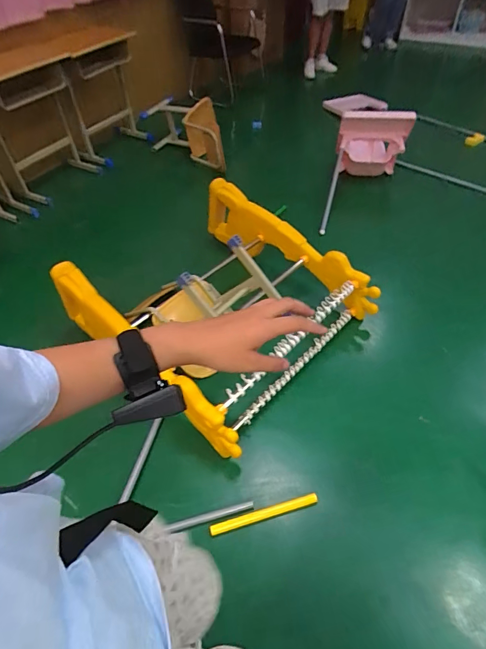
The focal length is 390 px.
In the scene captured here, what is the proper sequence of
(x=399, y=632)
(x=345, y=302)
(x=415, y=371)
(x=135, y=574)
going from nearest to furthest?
(x=135, y=574) < (x=399, y=632) < (x=345, y=302) < (x=415, y=371)

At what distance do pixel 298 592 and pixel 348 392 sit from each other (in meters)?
0.78

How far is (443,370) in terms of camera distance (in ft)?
6.75

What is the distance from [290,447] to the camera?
1.43 metres

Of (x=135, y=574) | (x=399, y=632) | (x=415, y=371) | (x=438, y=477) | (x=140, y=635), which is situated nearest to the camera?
(x=140, y=635)

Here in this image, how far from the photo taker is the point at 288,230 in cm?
185.4

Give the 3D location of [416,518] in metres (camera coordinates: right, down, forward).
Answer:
(0.570, 0.637, 1.276)

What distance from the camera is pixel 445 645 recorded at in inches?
40.78

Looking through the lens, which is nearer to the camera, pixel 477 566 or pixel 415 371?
pixel 477 566

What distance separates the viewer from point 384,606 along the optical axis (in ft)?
3.60

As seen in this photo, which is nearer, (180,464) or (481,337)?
(180,464)

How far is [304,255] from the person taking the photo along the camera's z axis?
188.7cm

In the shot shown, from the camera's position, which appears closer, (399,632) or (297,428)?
(399,632)

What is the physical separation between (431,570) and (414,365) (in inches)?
42.88

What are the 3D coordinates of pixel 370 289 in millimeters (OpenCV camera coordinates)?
(553, -154, 1685)

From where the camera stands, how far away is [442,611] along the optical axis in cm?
108.4

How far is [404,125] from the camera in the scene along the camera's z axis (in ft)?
8.17

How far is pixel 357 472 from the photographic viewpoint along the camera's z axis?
4.573ft

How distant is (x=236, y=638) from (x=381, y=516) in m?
0.56

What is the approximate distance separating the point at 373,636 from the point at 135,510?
1.01 metres

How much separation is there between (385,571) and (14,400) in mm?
1243

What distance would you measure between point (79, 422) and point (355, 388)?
1121 mm

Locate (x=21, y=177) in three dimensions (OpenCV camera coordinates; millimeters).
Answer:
(-1413, -934, 2472)
